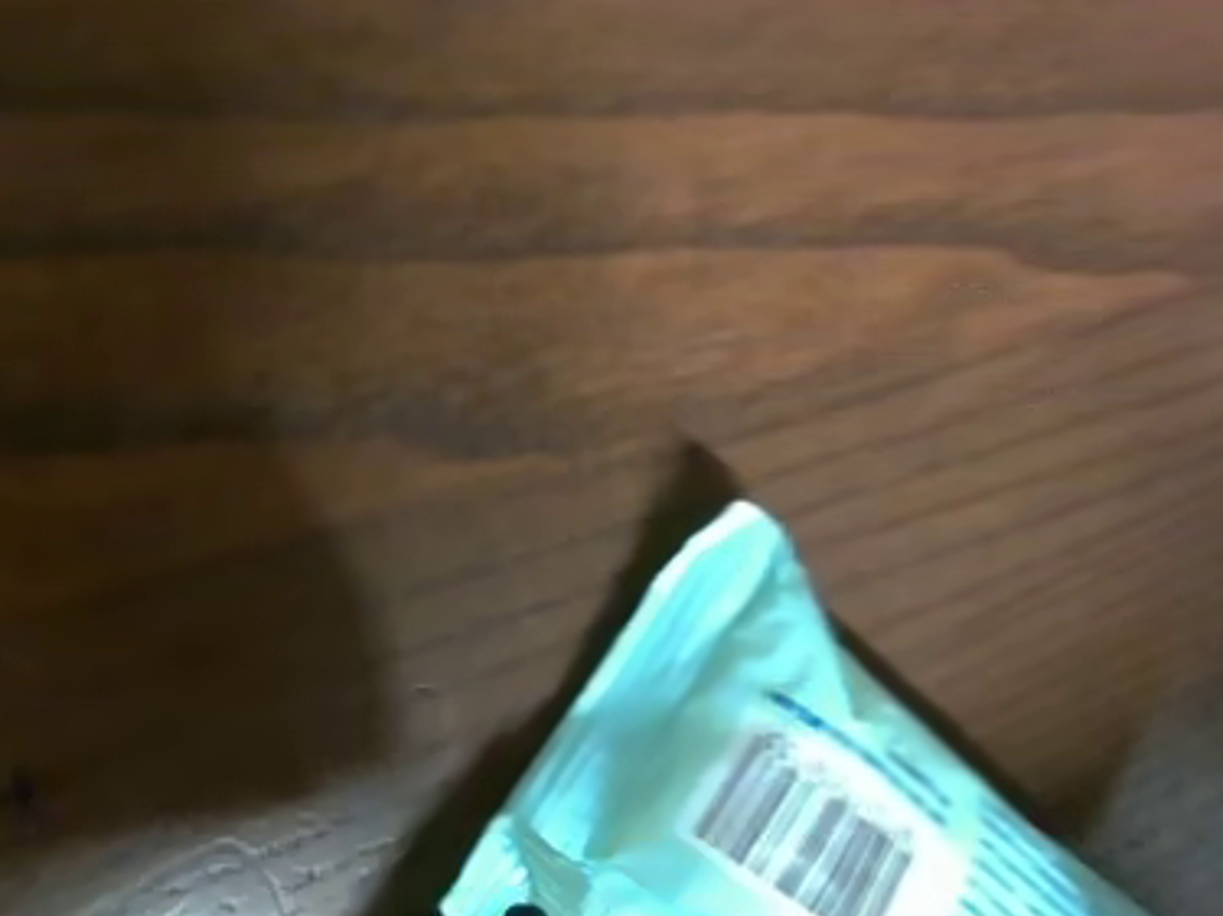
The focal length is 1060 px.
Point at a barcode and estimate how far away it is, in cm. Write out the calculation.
Position in the image: (784, 819)
Endpoints: (779, 888), (842, 792)
Size in the image = √((842 − 779)² + (888 − 792)²) = 115 px
Physical size ≈ 1.3 cm
Distance from the camera = focal length × physical size ÷ size in the image = 1060 × 1.3 ÷ 115 = 12.0 cm
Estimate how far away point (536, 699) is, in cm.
12.4
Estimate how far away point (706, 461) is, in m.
0.128
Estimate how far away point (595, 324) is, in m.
0.119
